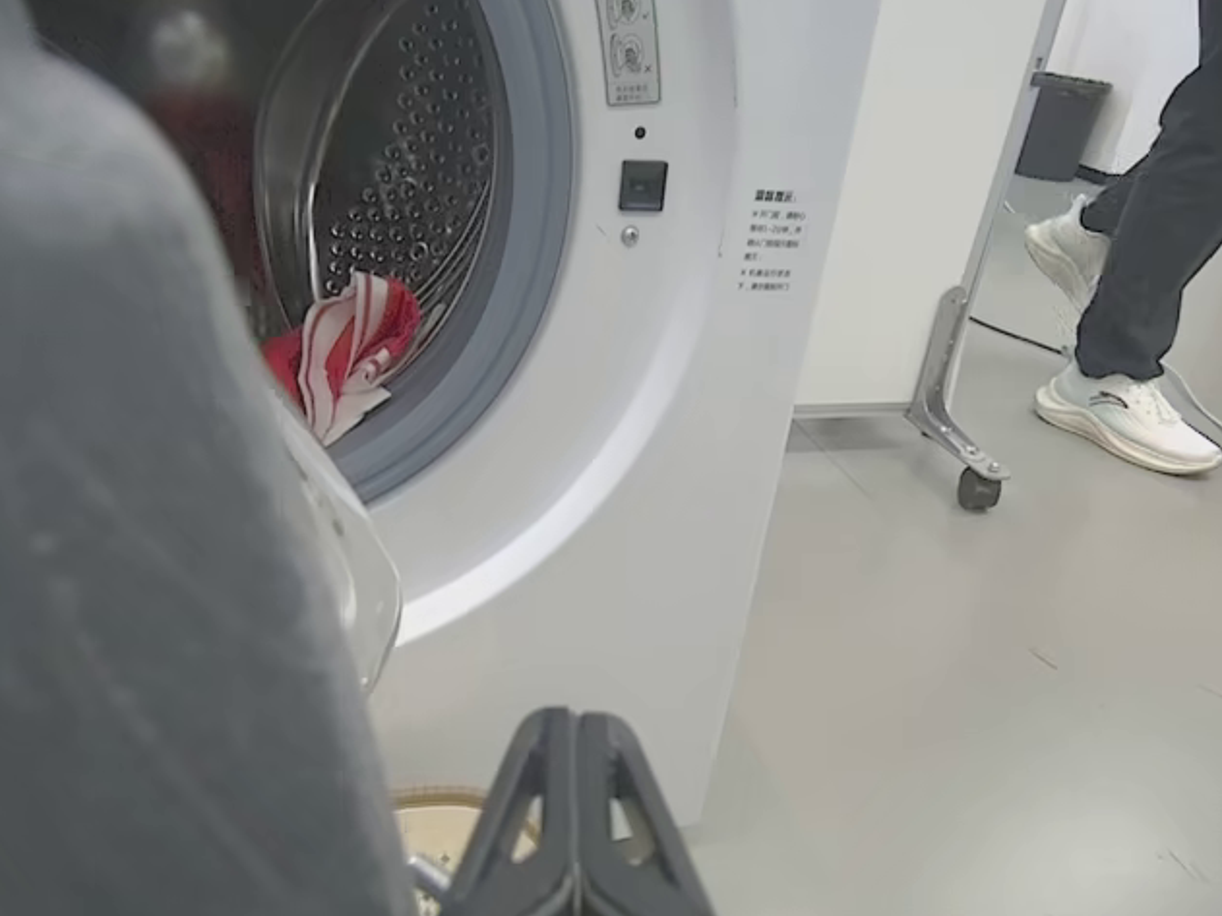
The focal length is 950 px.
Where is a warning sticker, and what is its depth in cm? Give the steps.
Position in the image: (775, 219)
Endpoints: (763, 290), (784, 188)
Size in pixels = sqrt((784 - 763)**2 + (290 - 188)**2) = 104 px
True size ~ 4.3 cm
Depth = focal length * true size / size in pixels = 950 * 4.3 / 104 = 39.3 cm
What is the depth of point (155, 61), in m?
0.540
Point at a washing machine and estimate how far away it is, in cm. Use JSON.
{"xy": [500, 103], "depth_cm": 36.5}
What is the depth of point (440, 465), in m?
0.441
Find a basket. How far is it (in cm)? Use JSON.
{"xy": [440, 810], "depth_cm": 51.3}
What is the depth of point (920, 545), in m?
1.036
